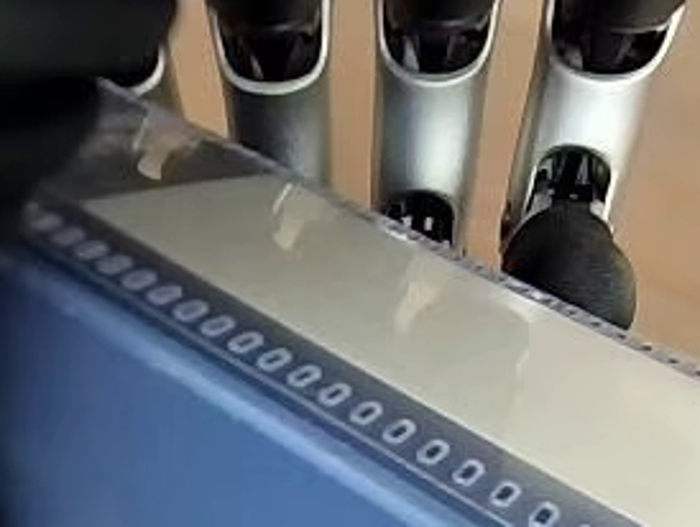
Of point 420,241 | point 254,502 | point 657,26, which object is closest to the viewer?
point 254,502

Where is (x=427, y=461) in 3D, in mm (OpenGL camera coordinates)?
(6, -15, -60)

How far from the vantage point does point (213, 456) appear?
6.2 centimetres

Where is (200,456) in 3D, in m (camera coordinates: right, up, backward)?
(-0.012, -0.016, -0.062)

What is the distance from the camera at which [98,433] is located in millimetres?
67

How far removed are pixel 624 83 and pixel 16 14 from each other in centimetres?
10.3

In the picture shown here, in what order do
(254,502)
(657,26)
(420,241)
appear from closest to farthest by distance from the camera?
(254,502) → (420,241) → (657,26)

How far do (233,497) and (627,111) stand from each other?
100mm

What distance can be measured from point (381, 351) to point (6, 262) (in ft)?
0.112

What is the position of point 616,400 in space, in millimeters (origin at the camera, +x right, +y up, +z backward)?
(22, -12, -70)

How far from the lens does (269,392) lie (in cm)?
6.0

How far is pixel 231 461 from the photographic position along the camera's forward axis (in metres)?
0.061

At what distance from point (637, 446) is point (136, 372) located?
41 millimetres

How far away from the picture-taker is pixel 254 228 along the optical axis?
3.13 inches

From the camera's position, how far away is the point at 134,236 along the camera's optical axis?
0.075 metres

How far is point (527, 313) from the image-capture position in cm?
7.9

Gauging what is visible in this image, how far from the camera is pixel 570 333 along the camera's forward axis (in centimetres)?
7.8

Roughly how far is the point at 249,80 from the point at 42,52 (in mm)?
79

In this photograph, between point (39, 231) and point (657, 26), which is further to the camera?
point (657, 26)

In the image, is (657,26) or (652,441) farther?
(657,26)

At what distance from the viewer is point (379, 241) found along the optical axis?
8.3 centimetres

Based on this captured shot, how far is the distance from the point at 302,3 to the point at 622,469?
8.4cm
